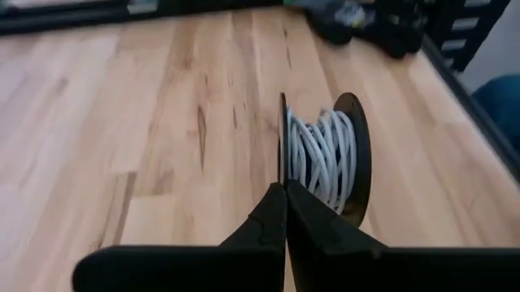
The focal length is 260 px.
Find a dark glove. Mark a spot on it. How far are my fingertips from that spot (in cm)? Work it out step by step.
Where the fingertips would meet: at (286, 194), depth ≈ 11.0 cm
Dark glove: at (383, 23), depth ≈ 37.7 cm
Ahead = object depth − fingertip depth = 37.7 − 11.0 = 26.7 cm
Right of the fingertips ≈ 16.6 cm
Down from the fingertips ≈ -20.1 cm
Distance = √(ahead² + right² + down²) = √(26.7² + 16.6² + (-20.1)²) = 37.3 cm
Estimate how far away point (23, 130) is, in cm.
33.0
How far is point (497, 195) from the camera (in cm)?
23.2
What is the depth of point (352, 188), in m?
0.131
